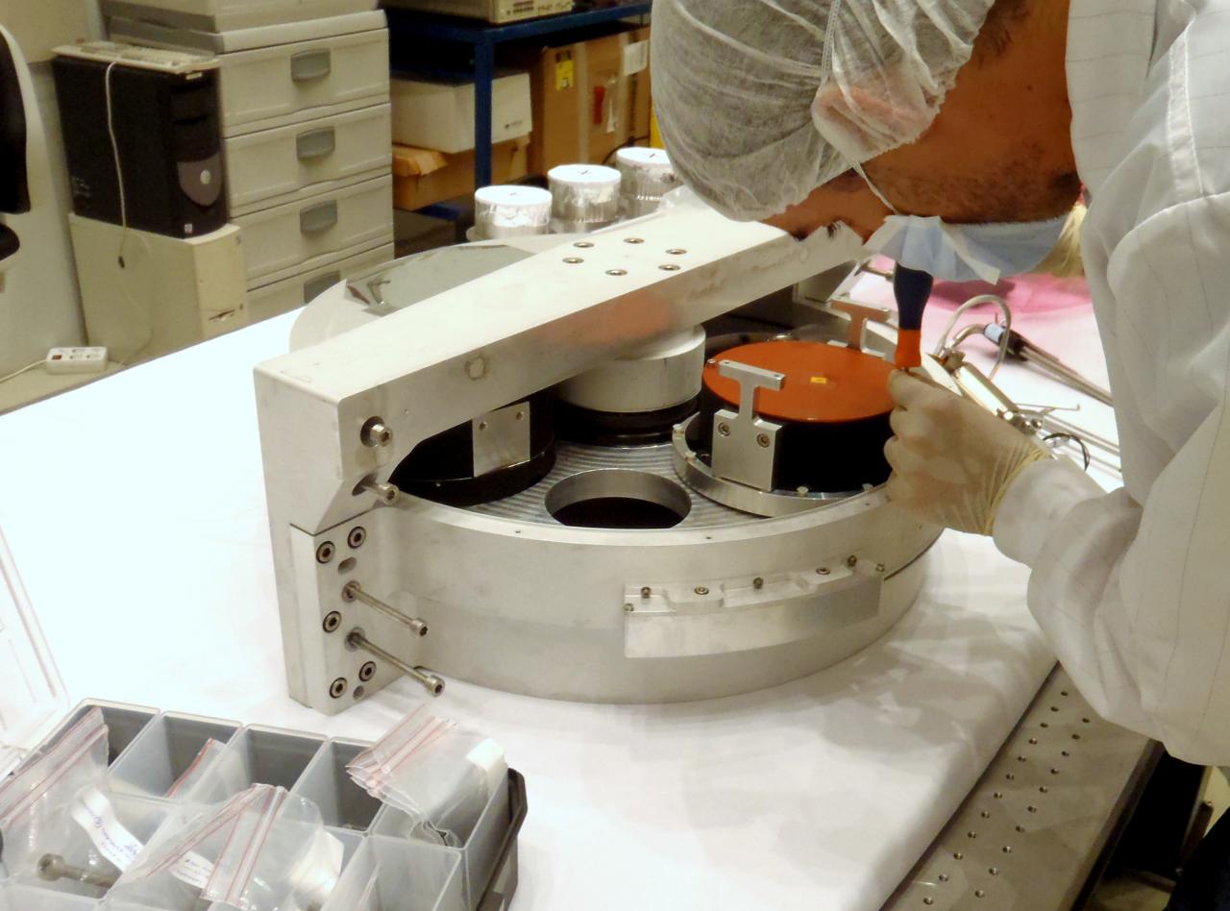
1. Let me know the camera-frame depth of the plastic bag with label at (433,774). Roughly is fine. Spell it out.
one hundred fifteen centimetres
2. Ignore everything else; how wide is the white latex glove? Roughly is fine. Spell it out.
ten centimetres
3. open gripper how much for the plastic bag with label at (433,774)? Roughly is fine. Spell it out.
nine centimetres
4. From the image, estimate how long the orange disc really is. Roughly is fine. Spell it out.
fifteen centimetres
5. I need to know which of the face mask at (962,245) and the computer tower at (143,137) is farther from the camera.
the computer tower
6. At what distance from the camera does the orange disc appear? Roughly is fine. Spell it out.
one hundred forty-two centimetres
